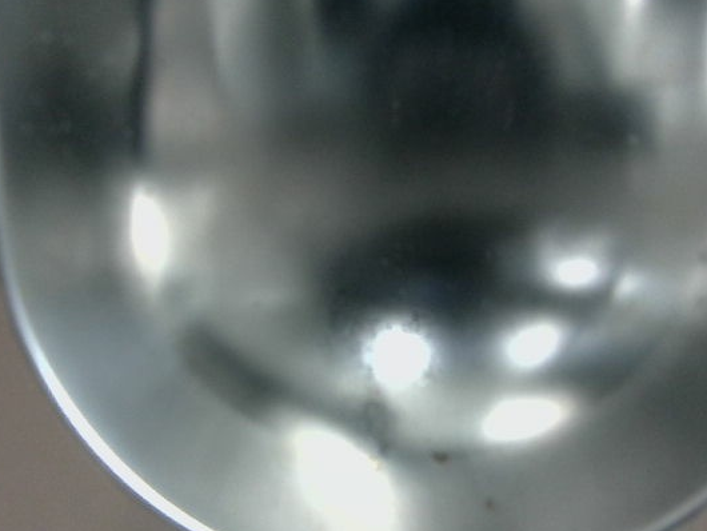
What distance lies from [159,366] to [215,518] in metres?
0.033

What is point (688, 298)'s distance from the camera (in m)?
0.154

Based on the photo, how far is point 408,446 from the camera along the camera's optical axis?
0.469ft

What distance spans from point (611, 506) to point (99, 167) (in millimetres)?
131

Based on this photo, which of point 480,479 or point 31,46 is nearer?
point 31,46

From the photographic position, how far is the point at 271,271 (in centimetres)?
15.0

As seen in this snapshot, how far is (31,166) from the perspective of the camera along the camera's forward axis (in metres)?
0.115

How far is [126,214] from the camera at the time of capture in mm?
132

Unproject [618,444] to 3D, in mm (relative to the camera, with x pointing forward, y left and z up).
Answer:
(144, -61, -42)

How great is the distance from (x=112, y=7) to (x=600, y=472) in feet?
0.473

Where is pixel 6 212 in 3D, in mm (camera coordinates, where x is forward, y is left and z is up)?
(110, 63, 9)

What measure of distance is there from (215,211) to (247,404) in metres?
0.045

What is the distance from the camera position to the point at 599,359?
0.506 feet

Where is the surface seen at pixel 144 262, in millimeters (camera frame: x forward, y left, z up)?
(134, 45, 1)

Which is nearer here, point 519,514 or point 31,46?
point 31,46

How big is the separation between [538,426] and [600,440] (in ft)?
0.047

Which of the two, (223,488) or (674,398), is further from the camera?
(674,398)

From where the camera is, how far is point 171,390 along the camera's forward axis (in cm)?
13.0

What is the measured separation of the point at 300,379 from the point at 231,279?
2.9 cm

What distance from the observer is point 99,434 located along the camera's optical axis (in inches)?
4.53

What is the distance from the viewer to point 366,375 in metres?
0.150
